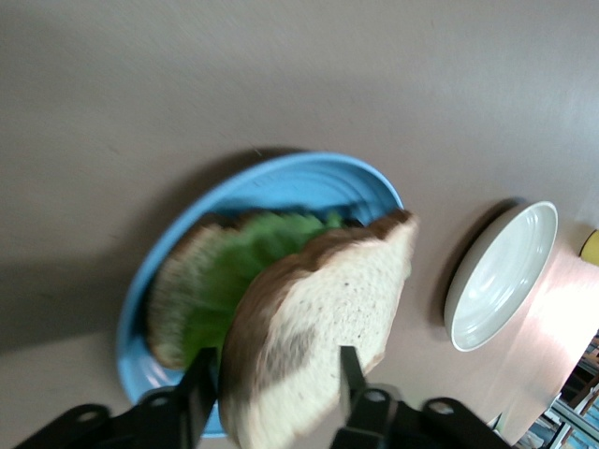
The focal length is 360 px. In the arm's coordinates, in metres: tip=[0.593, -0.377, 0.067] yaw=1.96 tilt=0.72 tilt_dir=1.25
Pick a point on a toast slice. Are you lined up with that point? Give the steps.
Toast slice: at (179, 299)
Going straight down, the gripper lands at: (279, 365)
Offset right in the picture ≈ -0.027 m
Offset up in the picture ≈ 0.019 m
Picture right, in the arm's axes = (cos(yaw), sin(yaw)) = (cos(1.96), sin(1.96)) = (-0.379, 0.925)
Picture up, in the arm's axes = (-sin(yaw), cos(yaw)) = (-0.925, -0.379)
Move = offset right × picture right + offset up × picture up = -0.027 × (-0.379, 0.925) + 0.019 × (-0.925, -0.379) = (-0.007, -0.032) m
New position = tip + move = (0.593, -0.377) + (-0.007, -0.032) = (0.586, -0.409) m
Distance to move = √((-0.007)² + (-0.032)²) = 0.033 m
Lined up (within 0.02 m)? 0.033 ≥ 0.02, so no
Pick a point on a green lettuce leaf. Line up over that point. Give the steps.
Green lettuce leaf: at (244, 271)
Going straight down, the gripper lands at: (279, 365)
Offset right in the picture ≈ 0.007 m (measured parallel to the ground, though from here the point appears left of the landing spot)
Offset up in the picture ≈ 0.024 m
Picture right, in the arm's axes = (cos(yaw), sin(yaw)) = (cos(1.96), sin(1.96)) = (-0.379, 0.925)
Picture up, in the arm's axes = (-sin(yaw), cos(yaw)) = (-0.925, -0.379)
Move = offset right × picture right + offset up × picture up = 0.007 × (-0.379, 0.925) + 0.024 × (-0.925, -0.379) = (-0.025, -0.003) m
New position = tip + move = (0.593, -0.377) + (-0.025, -0.003) = (0.568, -0.380) m
Distance to move = √((-0.025)² + (-0.003)²) = 0.025 m
Lined up already (within 0.02 m)? 0.025 ≥ 0.02, so no
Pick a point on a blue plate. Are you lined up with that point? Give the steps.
Blue plate: at (309, 172)
Going straight down, the gripper lands at: (279, 365)
Offset right in the picture ≈ 0.061 m
Offset up in the picture ≈ 0.058 m
Picture right, in the arm's axes = (cos(yaw), sin(yaw)) = (cos(1.96), sin(1.96)) = (-0.379, 0.925)
Picture up, in the arm's axes = (-sin(yaw), cos(yaw)) = (-0.925, -0.379)
Move = offset right × picture right + offset up × picture up = 0.061 × (-0.379, 0.925) + 0.058 × (-0.925, -0.379) = (-0.077, 0.034) m
New position = tip + move = (0.593, -0.377) + (-0.077, 0.034) = (0.516, -0.343) m
Distance to move = √((-0.077)² + 0.034²) = 0.084 m
Lined up (within 0.02 m)? 0.084 ≥ 0.02, so no
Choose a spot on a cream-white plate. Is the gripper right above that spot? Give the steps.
Cream-white plate: at (501, 275)
Going straight down, the gripper lands at: (279, 365)
Offset right in the picture ≈ 0.362 m
Offset up in the picture ≈ -0.156 m (measured parallel to the ground, though from here the point appears above the landing spot)
Picture right, in the arm's axes = (cos(yaw), sin(yaw)) = (cos(1.96), sin(1.96)) = (-0.379, 0.925)
Picture up, in the arm's axes = (-sin(yaw), cos(yaw)) = (-0.925, -0.379)
Move = offset right × picture right + offset up × picture up = 0.362 × (-0.379, 0.925) + (-0.156) × (-0.925, -0.379) = (0.007, 0.394) m
New position = tip + move = (0.593, -0.377) + (0.007, 0.394) = (0.600, 0.017) m
Distance to move = √(0.007² + 0.394²) = 0.394 m
Lined up (within 0.02 m)? 0.394 ≥ 0.02, so no
